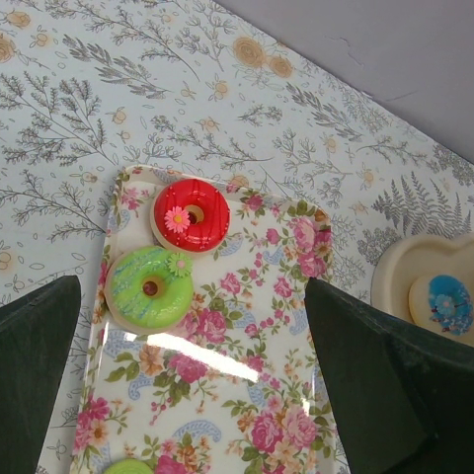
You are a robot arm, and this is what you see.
If you crop this photo from the top edge downward, is the red donut at (190, 211) the last of the two to be cut away, compared with the green donut at (150, 285)? No
Scanning this photo from bottom to top, which do you reach first, the red donut at (190, 211) or the green donut at (150, 285)? The green donut
